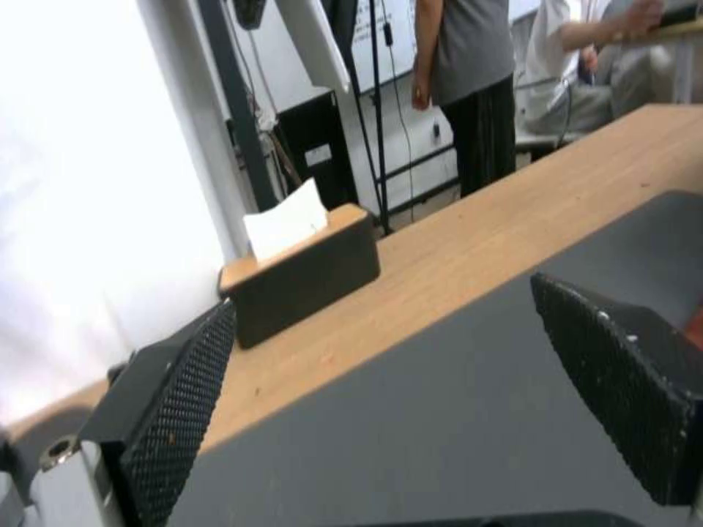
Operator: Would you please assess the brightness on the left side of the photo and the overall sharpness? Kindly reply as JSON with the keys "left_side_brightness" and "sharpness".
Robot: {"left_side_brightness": "very bright, washed out", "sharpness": "somewhat soft"}
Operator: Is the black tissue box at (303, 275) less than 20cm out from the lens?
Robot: no
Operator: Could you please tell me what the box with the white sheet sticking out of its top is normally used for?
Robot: It is normally used to hold and dispense paper tissues.
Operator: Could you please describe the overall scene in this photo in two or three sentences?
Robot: A wood-coloured table with a large dark grey mat on it is seen at a tilt, with two black textured gripper fingers reaching in from the sides. A dark box with a wood-coloured top and a white tissue sticking out sits on the table near a bright white surface. In the background, one person is standing and another appears to be seated, near some stands and cables.
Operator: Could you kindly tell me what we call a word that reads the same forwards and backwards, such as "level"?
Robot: A word that reads the same in both directions is called a palindrome.
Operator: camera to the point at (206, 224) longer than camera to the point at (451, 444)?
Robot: yes
